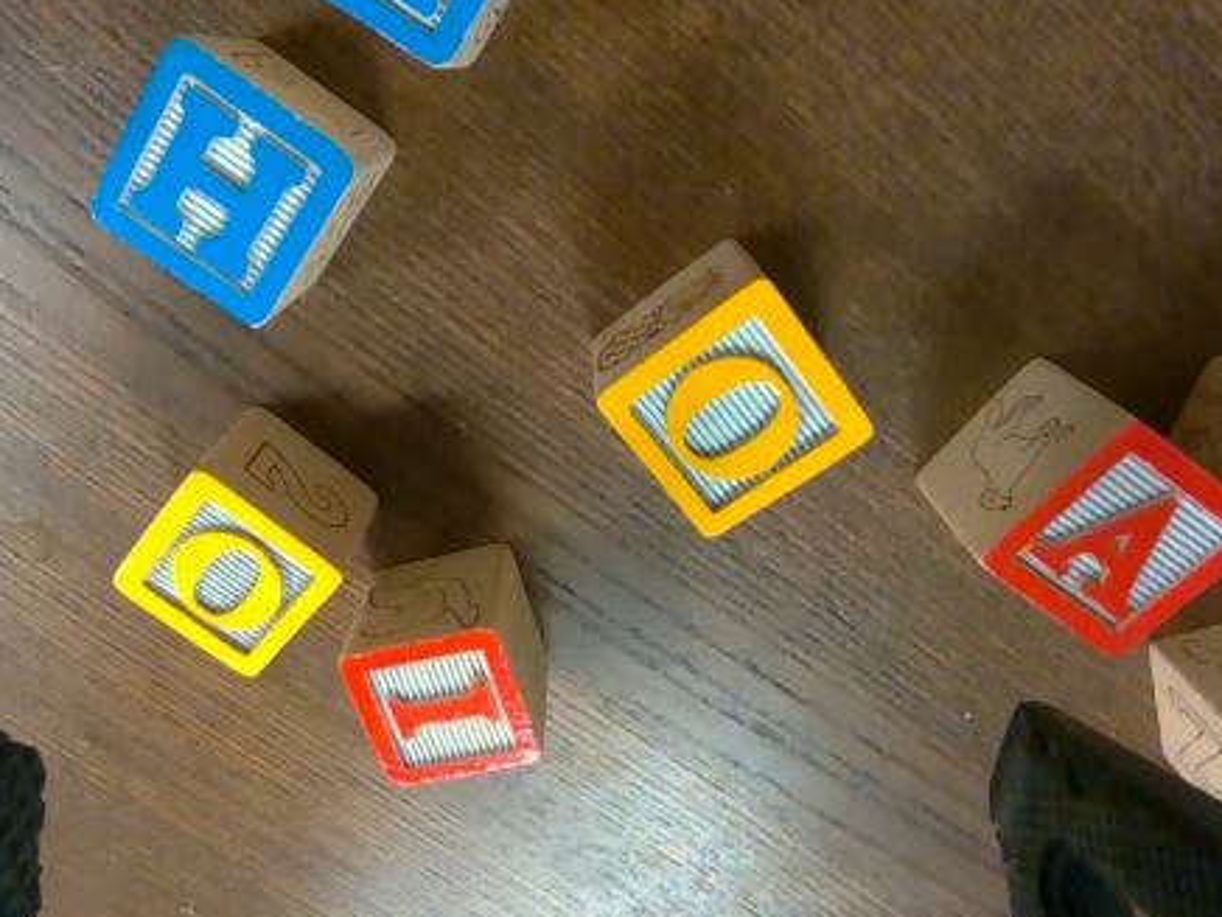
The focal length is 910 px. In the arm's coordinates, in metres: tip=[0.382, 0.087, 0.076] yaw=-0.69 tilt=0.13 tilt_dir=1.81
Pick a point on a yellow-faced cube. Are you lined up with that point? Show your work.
Yellow-faced cube: at (727, 402)
Spot straight below the gripper: (531, 472)
Offset right in the image ~ 0.029 m
Offset up in the image ~ 0.026 m
Image right, in the arm's axes = (cos(yaw), sin(yaw)) = (cos(-0.69), sin(-0.69)) = (0.771, -0.637)
Image up, in the arm's axes = (-sin(yaw), cos(yaw)) = (0.637, 0.771)
Move = offset right * image right + offset up * image up = 0.029 * (0.771, -0.637) + 0.026 * (0.637, 0.771) = (0.039, 0.002) m
New position = tip + move = (0.382, 0.087) + (0.039, 0.002) = (0.421, 0.089) m
Length of the move = sqrt(0.039**2 + 0.002**2) = 0.039 m
Lined up (within 0.02 m)? 0.039 >= 0.02, so no
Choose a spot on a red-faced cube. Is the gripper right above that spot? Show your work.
Red-faced cube: at (447, 660)
Spot straight below the gripper: (531, 472)
Offset right in the image ~ -0.012 m
Offset up in the image ~ -0.023 m
Image right, in the arm's axes = (cos(yaw), sin(yaw)) = (cos(-0.69), sin(-0.69)) = (0.771, -0.637)
Image up, in the arm's axes = (-sin(yaw), cos(yaw)) = (0.637, 0.771)
Move = offset right * image right + offset up * image up = -0.012 * (0.771, -0.637) + (-0.023) * (0.637, 0.771) = (-0.024, -0.010) m
New position = tip + move = (0.382, 0.087) + (-0.024, -0.010) = (0.358, 0.077) m
Length of the move = sqrt((-0.024)**2 + (-0.010)**2) = 0.026 m
Lined up (within 0.02 m)? 0.026 >= 0.02, so no
